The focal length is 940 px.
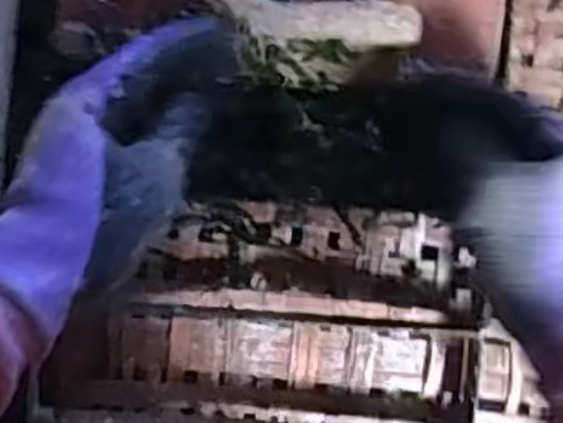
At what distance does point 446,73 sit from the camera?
0.47m

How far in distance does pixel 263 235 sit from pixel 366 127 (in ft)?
0.27

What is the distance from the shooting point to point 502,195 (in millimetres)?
394

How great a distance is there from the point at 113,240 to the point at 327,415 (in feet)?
0.68

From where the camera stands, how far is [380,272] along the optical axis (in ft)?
1.69

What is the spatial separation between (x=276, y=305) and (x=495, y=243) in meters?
0.15

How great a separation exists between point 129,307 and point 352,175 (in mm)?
136

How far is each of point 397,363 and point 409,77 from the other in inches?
6.11

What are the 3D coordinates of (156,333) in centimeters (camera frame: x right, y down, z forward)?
(-6.7, 6.5, 50.0)

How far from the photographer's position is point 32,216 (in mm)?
352

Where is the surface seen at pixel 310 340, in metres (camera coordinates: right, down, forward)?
(0.015, 0.070, 0.514)

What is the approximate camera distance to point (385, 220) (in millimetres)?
513

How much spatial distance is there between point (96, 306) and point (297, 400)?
0.12m

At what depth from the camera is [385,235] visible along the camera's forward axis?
0.51 meters

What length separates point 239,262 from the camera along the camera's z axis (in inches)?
19.83

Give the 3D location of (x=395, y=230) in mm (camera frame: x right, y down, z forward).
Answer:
(61, 10, 513)

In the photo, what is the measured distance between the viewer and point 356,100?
1.559 feet

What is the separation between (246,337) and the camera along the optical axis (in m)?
0.51
